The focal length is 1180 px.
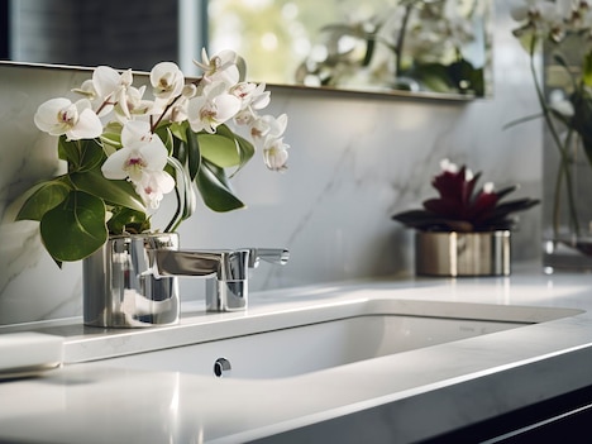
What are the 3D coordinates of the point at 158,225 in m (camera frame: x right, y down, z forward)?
(-0.19, 0.01, 1.64)

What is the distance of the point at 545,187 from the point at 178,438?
1.65 meters

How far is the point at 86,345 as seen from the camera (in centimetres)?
127

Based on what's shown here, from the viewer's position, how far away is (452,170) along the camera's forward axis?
2.12 metres

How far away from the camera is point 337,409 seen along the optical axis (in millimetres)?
896

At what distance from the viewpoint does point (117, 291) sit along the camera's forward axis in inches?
53.5

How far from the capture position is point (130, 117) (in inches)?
52.0

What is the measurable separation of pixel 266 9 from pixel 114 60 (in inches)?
14.5

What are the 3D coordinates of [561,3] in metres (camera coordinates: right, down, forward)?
(0.49, -0.40, 2.19)

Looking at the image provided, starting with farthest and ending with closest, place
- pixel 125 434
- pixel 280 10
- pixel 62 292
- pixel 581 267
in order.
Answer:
1. pixel 581 267
2. pixel 280 10
3. pixel 62 292
4. pixel 125 434

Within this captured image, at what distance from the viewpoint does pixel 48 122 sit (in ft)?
4.19

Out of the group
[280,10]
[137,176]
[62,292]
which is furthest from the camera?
[280,10]

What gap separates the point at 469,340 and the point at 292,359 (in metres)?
0.37

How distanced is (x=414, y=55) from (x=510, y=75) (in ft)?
1.42

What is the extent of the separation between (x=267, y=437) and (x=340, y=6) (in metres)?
1.27

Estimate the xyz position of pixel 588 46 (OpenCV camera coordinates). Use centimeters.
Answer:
(55, -33, 223)

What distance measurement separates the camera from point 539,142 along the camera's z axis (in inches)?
102

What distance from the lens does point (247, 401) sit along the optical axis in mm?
928

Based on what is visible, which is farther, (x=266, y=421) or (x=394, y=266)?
(x=394, y=266)

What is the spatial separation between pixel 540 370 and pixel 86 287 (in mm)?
544

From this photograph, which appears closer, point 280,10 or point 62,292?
point 62,292

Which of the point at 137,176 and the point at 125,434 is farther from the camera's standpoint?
the point at 137,176

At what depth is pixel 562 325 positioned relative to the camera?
138cm
